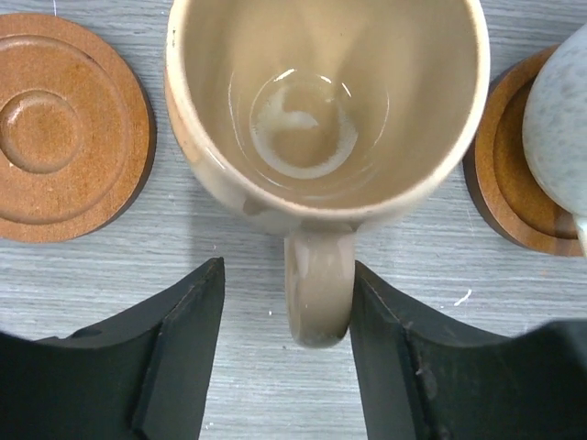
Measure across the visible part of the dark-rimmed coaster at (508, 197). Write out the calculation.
Real size ≈ 9.0 cm
Edge pixels: (506, 71), (527, 247)
Size in the image = sqrt((527 - 506)^2 + (247 - 71)^2) = 177 px
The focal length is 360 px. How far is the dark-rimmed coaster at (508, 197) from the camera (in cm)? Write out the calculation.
Depth = focal length * real size / size in the image = 360 * 9.0 / 177 = 18.3 cm
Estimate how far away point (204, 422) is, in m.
0.197
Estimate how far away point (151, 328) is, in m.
0.078
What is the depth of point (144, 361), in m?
0.069
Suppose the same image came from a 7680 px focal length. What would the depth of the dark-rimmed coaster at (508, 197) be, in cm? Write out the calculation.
Depth = focal length * real size / size in the image = 7680 * 9.0 / 177 = 390.5 cm
